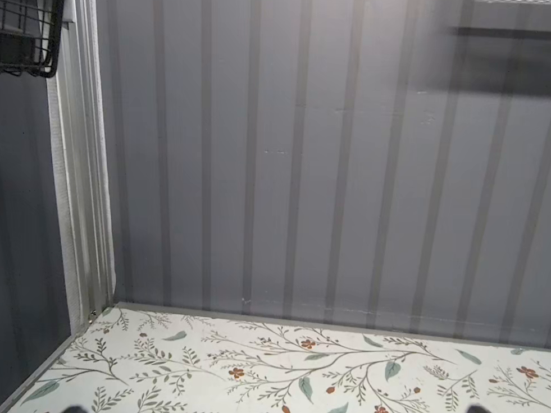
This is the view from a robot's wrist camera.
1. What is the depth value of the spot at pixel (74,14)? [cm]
It's roughly 41.7cm from the lens.
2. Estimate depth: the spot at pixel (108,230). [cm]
Maybe 49.7cm.
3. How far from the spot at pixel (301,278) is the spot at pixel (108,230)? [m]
Just about 0.262m.
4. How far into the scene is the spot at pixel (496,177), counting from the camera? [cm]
Close to 43.6cm.
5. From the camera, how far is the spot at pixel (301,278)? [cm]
The spot at pixel (301,278) sits about 49.4cm away.
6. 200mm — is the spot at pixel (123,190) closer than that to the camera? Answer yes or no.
no
